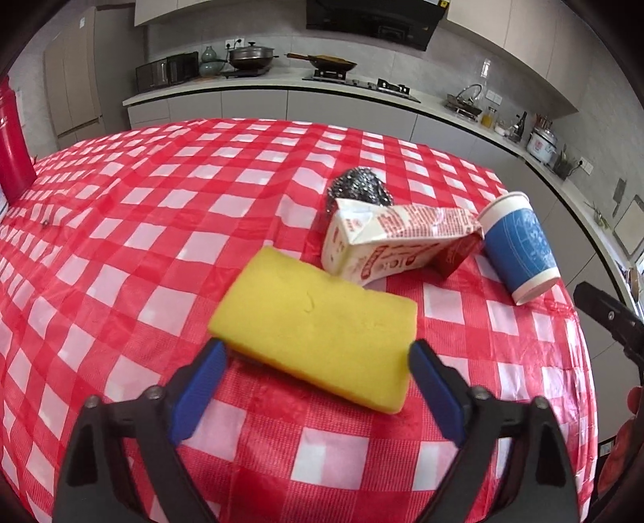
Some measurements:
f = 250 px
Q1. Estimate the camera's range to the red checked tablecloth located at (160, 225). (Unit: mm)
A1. About 187 mm.

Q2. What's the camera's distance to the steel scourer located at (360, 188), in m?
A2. About 0.160 m.

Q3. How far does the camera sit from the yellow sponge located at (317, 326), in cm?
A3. About 11.8 cm.

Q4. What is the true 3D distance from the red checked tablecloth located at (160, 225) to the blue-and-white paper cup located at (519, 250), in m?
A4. About 0.314 m.

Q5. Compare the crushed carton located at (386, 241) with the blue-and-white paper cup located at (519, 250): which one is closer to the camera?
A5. The crushed carton.

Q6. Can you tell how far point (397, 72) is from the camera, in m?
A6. About 1.344 m.

